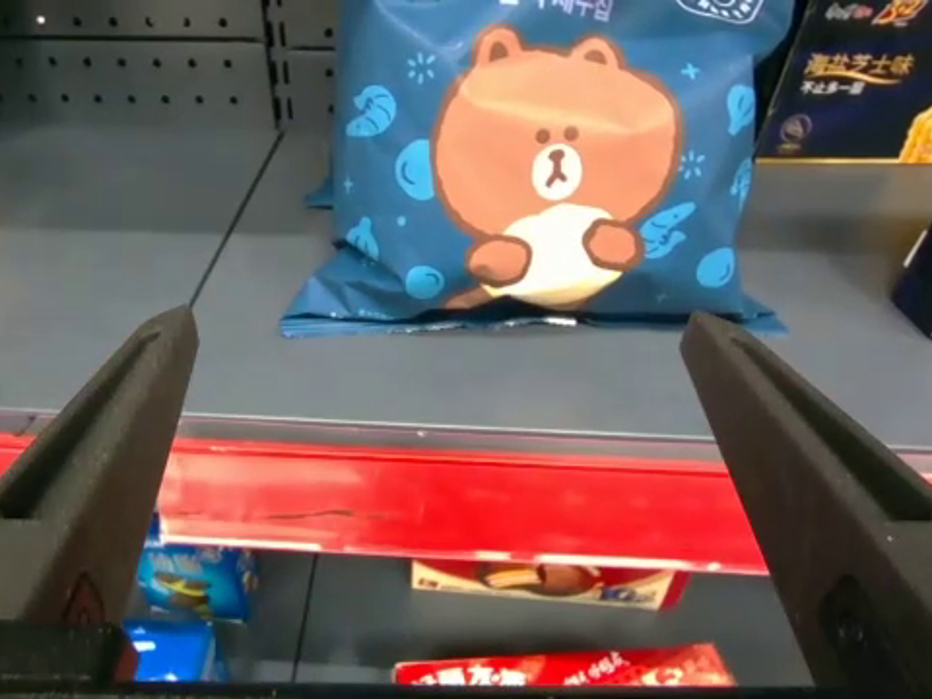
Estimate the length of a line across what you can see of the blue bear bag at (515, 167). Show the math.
Actual size ≈ 16.5 cm
Edge pixels: (334, 167), (752, 167)
Size in pixels = 752 - 334 = 418 px
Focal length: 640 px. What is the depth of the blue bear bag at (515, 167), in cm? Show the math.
Distance = focal length · actual size / size in pixels = 640 · 16.5 / 418 = 25.3 cm
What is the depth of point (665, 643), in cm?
60.4
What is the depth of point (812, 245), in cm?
34.2
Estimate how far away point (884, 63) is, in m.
0.384
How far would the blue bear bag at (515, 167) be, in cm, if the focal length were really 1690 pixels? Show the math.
Distance = focal length · actual size / size in pixels = 1690 · 16.5 / 418 = 66.7 cm
